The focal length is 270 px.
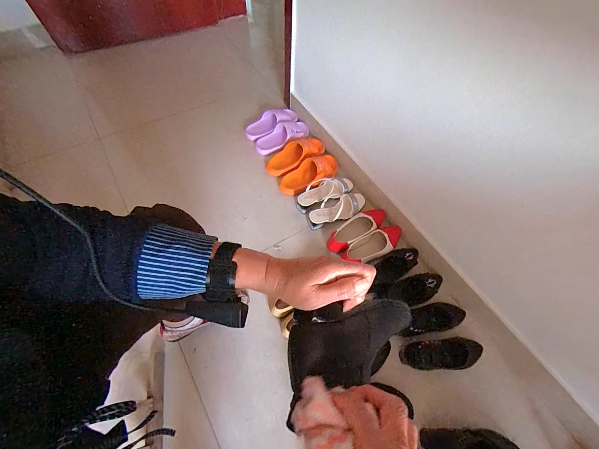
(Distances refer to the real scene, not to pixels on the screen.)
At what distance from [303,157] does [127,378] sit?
860 millimetres

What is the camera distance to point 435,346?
2.348 ft

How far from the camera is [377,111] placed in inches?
42.61

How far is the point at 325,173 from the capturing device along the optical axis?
983 mm

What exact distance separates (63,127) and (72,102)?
11.8cm

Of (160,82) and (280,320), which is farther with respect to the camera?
(160,82)

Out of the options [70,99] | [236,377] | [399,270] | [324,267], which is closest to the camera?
[324,267]

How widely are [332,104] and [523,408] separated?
1190 millimetres

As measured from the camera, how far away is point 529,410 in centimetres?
71.3

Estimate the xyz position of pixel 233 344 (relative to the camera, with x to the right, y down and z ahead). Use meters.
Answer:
(-0.187, 0.341, 0.750)

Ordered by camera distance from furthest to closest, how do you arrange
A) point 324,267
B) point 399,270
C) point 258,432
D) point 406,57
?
point 406,57, point 399,270, point 258,432, point 324,267

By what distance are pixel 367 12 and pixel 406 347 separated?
1017 millimetres

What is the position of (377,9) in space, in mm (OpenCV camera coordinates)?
(243, -669, 832)

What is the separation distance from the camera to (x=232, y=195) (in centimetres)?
99.1

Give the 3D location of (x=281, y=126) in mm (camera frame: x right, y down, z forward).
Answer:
(-74, -400, 1090)

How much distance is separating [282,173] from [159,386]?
0.764 meters

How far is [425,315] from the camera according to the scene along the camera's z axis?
0.798m

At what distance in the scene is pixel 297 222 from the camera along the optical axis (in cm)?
94.2

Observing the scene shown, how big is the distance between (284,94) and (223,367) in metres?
1.142

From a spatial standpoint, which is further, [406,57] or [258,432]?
[406,57]

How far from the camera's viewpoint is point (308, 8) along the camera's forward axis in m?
0.882

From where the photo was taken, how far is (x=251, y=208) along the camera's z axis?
3.139ft
